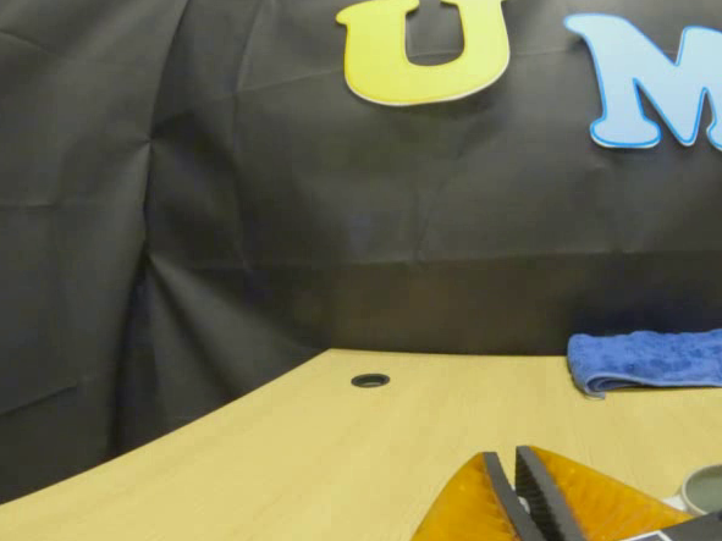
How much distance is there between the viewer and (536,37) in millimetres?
543

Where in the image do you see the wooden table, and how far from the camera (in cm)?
(263,500), 25.0 cm

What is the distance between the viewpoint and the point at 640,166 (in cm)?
48.9

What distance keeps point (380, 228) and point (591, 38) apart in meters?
0.581

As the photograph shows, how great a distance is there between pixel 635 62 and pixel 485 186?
40.4 centimetres

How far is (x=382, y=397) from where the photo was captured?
1.608ft

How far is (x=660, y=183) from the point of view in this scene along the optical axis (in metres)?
0.476

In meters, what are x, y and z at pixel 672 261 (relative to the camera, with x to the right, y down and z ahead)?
(0.503, -0.022, 0.481)

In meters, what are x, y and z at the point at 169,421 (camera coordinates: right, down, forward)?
(-0.478, 0.405, 0.792)

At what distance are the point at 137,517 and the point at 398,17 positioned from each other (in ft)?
3.098

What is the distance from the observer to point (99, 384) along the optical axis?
0.631 m

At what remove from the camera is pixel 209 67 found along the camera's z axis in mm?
767

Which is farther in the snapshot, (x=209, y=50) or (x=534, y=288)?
(x=209, y=50)

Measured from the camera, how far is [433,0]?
617 mm

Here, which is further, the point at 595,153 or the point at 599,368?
the point at 595,153

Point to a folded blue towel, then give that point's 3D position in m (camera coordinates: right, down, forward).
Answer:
(672, 355), at (0.440, 0.137, 0.407)

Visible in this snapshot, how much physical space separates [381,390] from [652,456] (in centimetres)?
36.3

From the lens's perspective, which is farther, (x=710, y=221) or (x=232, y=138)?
(x=232, y=138)

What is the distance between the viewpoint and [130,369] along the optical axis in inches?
28.38
